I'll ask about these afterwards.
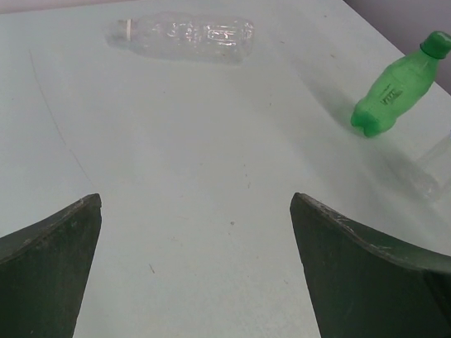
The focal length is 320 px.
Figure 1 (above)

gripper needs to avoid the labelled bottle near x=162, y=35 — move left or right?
right

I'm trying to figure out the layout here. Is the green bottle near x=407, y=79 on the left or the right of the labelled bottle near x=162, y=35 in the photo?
right

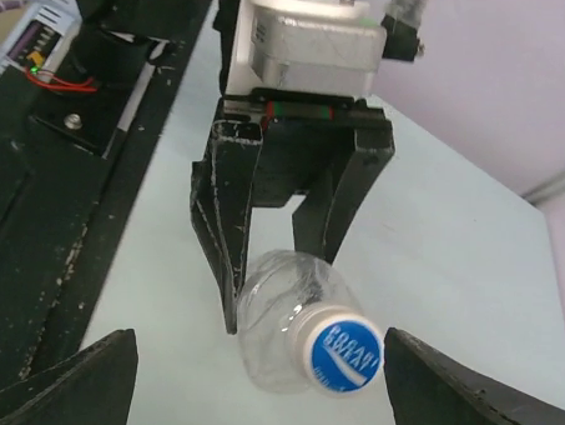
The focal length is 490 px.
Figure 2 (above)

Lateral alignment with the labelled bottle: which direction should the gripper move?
right

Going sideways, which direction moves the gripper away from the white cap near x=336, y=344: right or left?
left

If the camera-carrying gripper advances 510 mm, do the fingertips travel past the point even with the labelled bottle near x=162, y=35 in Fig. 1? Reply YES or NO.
YES

